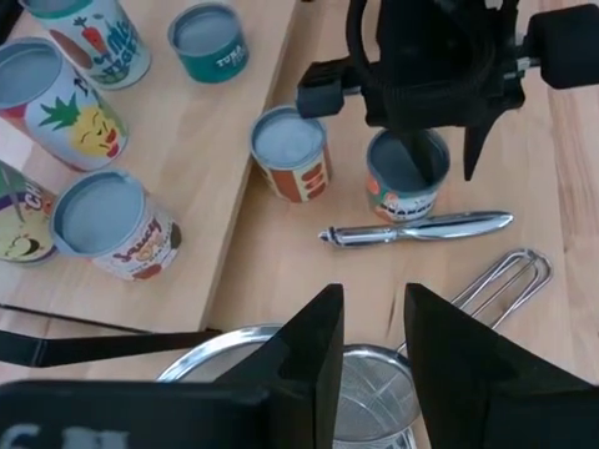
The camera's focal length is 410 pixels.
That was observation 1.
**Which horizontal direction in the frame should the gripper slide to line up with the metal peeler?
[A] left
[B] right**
B

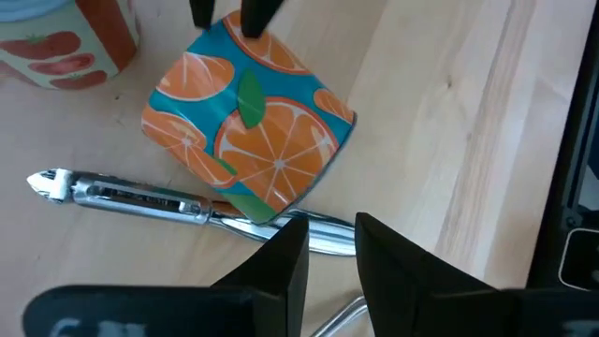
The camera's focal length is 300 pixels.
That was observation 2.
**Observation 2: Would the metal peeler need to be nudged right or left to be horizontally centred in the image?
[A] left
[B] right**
B

